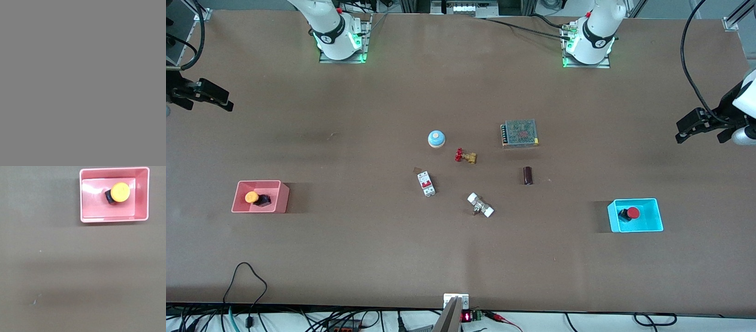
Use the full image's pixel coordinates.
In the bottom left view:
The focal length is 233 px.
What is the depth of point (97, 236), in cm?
56.9
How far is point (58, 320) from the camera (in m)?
0.606
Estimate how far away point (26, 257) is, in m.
0.578
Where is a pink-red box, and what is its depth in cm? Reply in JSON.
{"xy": [141, 194], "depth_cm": 51.3}
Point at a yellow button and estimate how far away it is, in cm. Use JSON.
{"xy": [120, 192], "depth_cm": 47.1}
